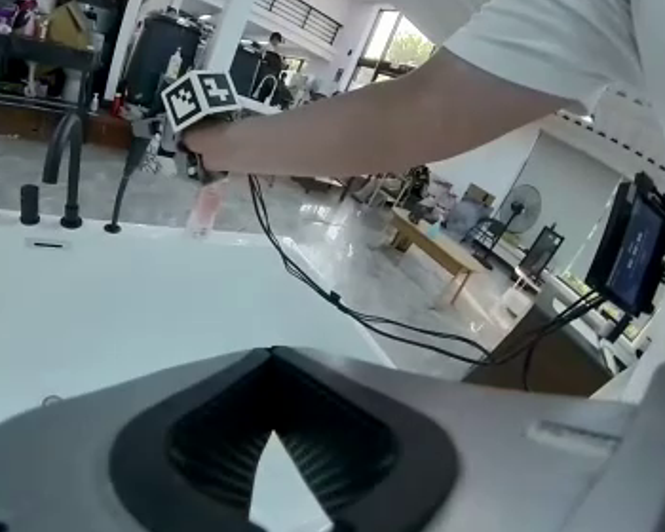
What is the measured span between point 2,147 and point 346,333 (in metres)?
2.73

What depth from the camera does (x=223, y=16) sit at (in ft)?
6.16

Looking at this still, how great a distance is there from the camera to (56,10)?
3.258ft

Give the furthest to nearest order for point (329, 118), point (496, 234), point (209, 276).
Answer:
point (496, 234)
point (209, 276)
point (329, 118)

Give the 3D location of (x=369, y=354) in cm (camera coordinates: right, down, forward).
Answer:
(9.8, 22.6, 75.8)

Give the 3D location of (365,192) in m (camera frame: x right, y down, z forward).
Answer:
(0.518, -1.077, 4.273)

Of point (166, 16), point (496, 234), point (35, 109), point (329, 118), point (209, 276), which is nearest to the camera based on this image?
point (329, 118)

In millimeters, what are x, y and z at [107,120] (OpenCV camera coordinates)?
(-1963, -1255, 1818)

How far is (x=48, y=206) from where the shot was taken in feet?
3.69

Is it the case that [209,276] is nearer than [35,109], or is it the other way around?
[209,276]

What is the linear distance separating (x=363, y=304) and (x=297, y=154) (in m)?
1.85

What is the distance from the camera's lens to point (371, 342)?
0.78 meters

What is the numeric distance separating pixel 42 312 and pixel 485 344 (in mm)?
2910

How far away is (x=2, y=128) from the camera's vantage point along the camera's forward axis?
1222mm

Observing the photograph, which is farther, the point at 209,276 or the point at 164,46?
the point at 164,46

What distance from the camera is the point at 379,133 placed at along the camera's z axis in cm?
29.1

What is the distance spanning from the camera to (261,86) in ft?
9.27

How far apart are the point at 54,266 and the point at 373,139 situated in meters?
0.68

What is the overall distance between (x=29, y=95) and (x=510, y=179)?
24.320 feet

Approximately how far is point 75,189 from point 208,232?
366 mm

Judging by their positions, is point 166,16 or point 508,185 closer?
point 166,16

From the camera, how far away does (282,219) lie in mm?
2583

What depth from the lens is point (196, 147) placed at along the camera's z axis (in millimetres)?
357
